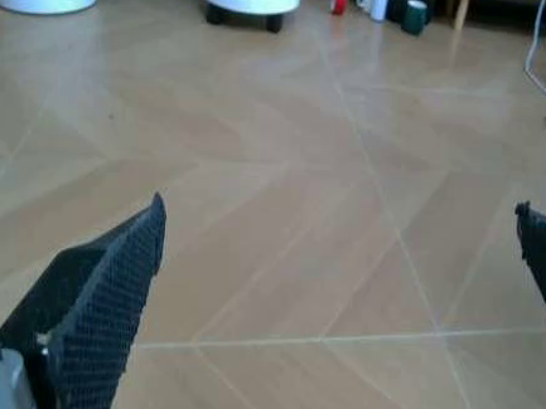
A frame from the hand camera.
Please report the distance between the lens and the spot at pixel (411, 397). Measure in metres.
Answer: 0.598m
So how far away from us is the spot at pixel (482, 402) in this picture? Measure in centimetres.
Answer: 60.1cm
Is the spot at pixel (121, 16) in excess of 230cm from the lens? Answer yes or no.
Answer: no
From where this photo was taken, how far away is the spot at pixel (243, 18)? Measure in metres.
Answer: 1.646m
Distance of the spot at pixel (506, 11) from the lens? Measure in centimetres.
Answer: 208.7cm
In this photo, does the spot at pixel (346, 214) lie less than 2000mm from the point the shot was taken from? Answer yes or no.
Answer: yes
